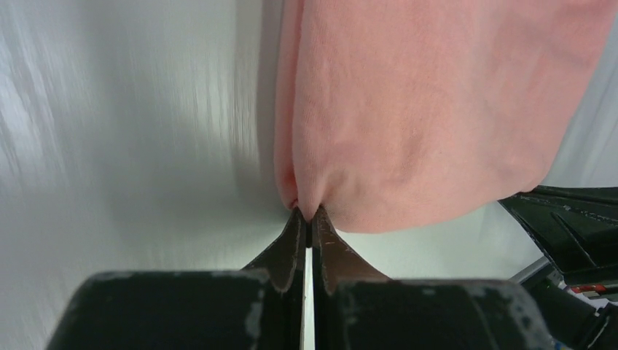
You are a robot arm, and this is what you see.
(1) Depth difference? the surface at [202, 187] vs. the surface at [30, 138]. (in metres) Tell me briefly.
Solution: The front-to-back separation from the surface at [30, 138] back to the surface at [202, 187] is 0.033m.
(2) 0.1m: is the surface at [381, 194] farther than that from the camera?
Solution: yes
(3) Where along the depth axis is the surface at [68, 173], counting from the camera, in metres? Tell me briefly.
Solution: The camera sees the surface at [68, 173] at a depth of 0.095m.
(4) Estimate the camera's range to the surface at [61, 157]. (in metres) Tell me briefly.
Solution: From where the picture was taken, the surface at [61, 157] is about 0.092m away.
